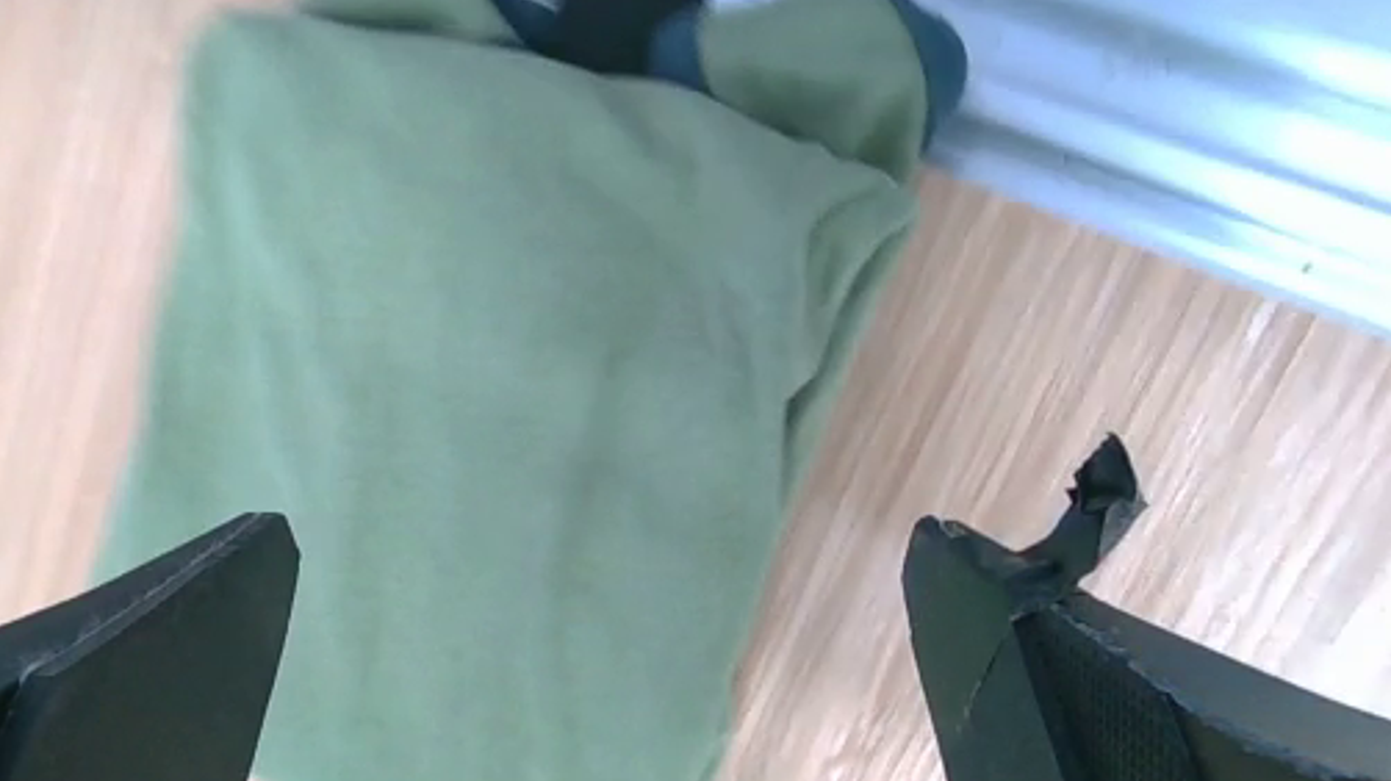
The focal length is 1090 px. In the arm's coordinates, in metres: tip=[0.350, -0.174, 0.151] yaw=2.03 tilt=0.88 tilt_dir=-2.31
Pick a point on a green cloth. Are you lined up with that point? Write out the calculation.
Green cloth: at (514, 314)
Spot straight below the gripper: (789, 473)
Offset right in the picture ≈ -0.064 m
Offset up in the picture ≈ 0.035 m
Picture right, in the arm's axes = (cos(yaw), sin(yaw)) = (cos(2.03), sin(2.03)) = (-0.443, 0.896)
Picture up, in the arm's axes = (-sin(yaw), cos(yaw)) = (-0.896, -0.443)
Move = offset right · picture right + offset up · picture up = -0.064 · (-0.443, 0.896) + 0.035 · (-0.896, -0.443) = (-0.003, -0.073) m
Goal = tip + move = (0.350, -0.174) + (-0.003, -0.073) = (0.347, -0.247) m
Distance to move = √((-0.003)² + (-0.073)²) = 0.073 m
Lined up (within 0.02 m)? 0.073 ≥ 0.02, so no
